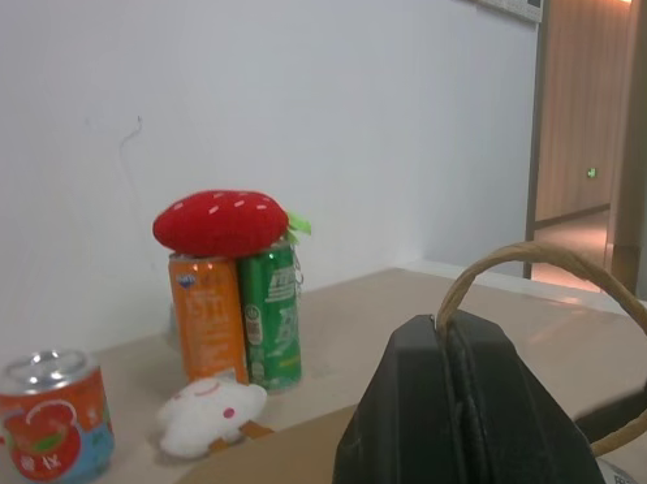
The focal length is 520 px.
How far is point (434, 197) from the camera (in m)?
1.011
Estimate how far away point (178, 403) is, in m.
0.407
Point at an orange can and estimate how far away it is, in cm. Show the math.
Pixel: (205, 282)
Endpoints: (178, 322), (240, 315)
Size in pixels = √((240 − 178)² + (322 − 315)²) = 62 px
Real size ≈ 5.3 cm
Distance = focal length × real size ÷ size in pixels = 520 × 5.3 ÷ 62 = 44.5 cm
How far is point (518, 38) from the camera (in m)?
1.150
